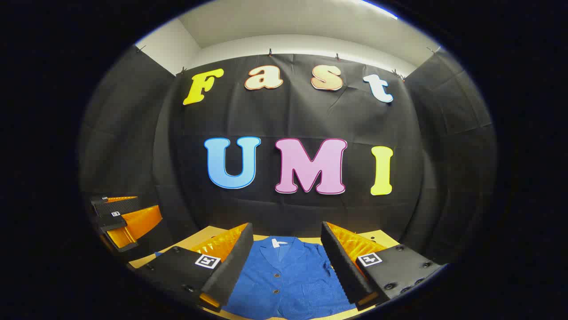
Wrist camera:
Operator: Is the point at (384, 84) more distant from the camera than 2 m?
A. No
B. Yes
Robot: A.
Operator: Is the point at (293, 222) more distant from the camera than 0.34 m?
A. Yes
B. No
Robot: A.
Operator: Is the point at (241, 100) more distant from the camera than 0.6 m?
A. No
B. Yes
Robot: B.
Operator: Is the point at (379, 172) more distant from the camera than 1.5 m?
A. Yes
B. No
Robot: B.
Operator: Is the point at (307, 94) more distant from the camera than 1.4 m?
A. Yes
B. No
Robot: B.
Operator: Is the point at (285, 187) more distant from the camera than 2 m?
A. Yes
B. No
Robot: B.
